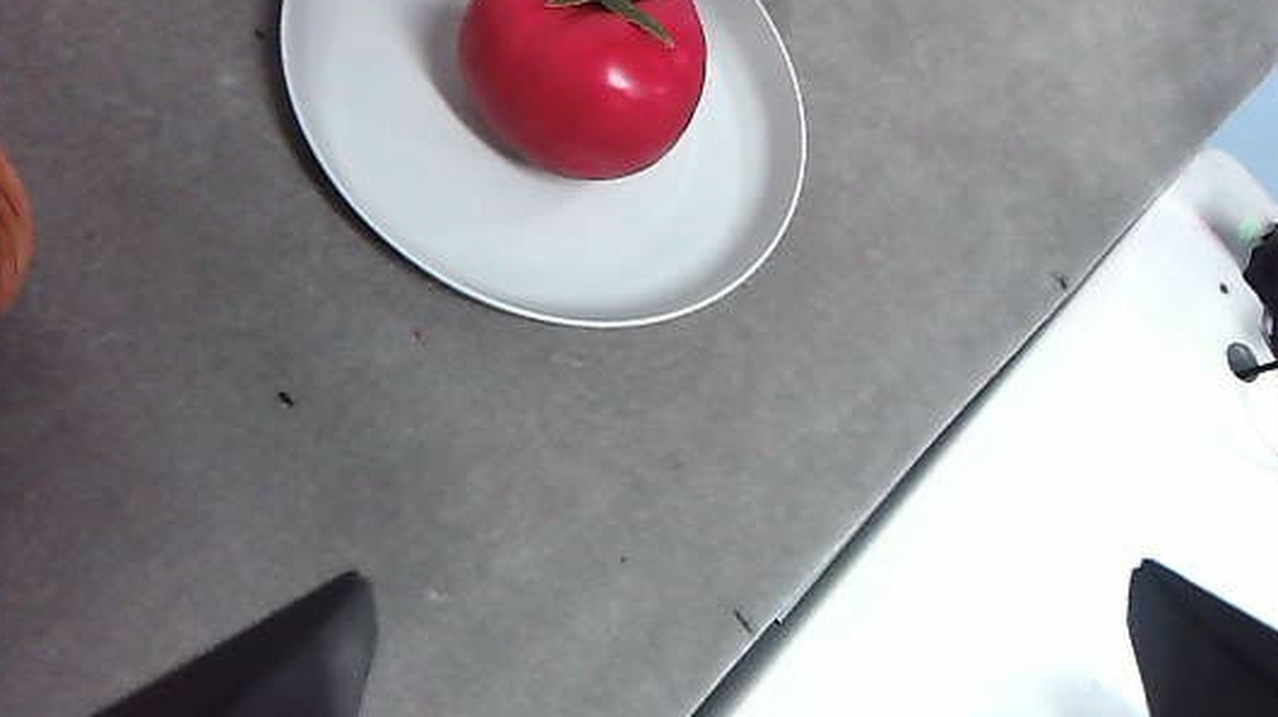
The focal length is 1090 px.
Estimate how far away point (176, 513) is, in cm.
29.9
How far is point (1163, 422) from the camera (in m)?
0.48
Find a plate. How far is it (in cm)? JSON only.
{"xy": [648, 246], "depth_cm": 39.1}
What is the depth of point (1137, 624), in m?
0.12
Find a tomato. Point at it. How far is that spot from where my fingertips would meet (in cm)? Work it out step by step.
Where the fingertips would meet: at (763, 595), depth ~ 12.3 cm
Tomato: at (578, 37), depth ~ 33.0 cm
Ahead = object depth - fingertip depth = 33.0 - 12.3 = 20.7 cm
Right of the fingertips ~ -5.4 cm
Down from the fingertips ~ -11.9 cm
Distance = sqrt(ahead**2 + right**2 + down**2) = sqrt(20.7**2 + (-5.4)**2 + (-11.9)**2) = 24.5 cm
